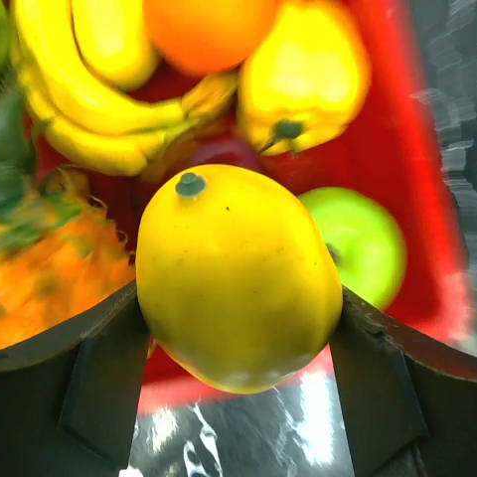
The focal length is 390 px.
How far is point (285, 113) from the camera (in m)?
0.217
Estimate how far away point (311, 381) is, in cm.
27.4
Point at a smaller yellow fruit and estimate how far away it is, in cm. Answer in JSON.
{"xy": [236, 278], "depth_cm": 10.4}
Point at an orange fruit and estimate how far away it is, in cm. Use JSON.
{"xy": [211, 30], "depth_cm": 19.3}
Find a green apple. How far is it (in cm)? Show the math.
Position in the image: (360, 243)
Opposite edges: (336, 187), (392, 300)
Apparent size = √((392 − 336)² + (300 − 187)²) = 126 px
Real size ≈ 7.0 cm
Distance = focal length × real size / apparent size = 390 × 7.0 / 126 = 21.7 cm
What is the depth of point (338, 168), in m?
0.277
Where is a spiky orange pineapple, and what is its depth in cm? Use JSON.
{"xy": [7, 258], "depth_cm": 15.2}
